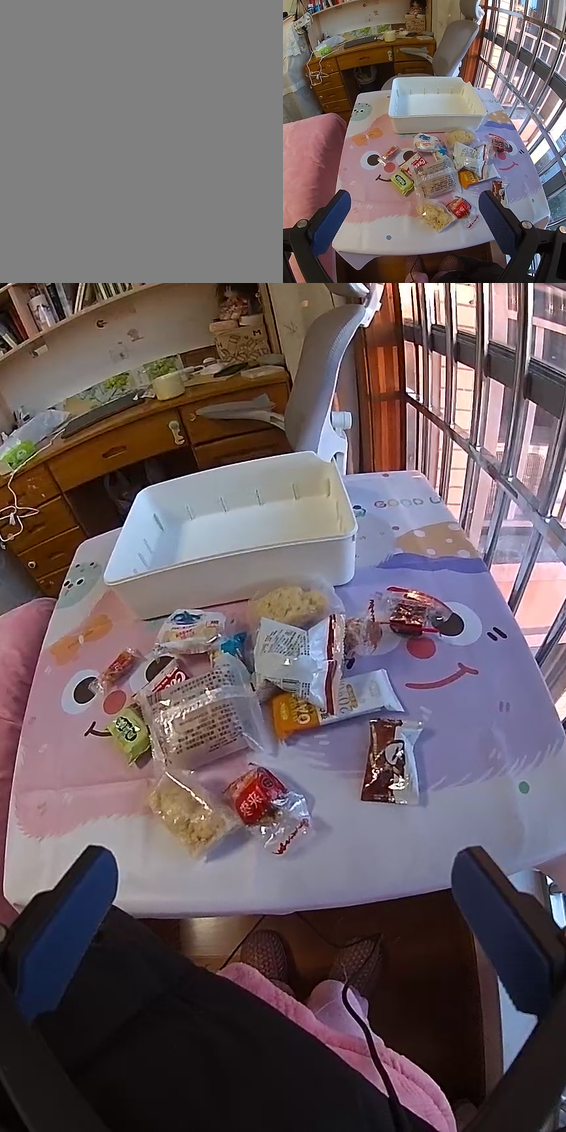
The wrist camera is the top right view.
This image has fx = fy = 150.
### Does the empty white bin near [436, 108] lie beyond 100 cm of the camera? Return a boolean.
false

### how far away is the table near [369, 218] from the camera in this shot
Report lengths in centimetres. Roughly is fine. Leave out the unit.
34

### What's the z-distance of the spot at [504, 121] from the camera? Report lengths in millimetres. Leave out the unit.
580

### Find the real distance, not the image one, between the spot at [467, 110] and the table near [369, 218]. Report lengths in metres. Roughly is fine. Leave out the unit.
0.52

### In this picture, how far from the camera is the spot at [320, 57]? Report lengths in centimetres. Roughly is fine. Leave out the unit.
96

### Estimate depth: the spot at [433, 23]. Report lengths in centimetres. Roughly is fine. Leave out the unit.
104

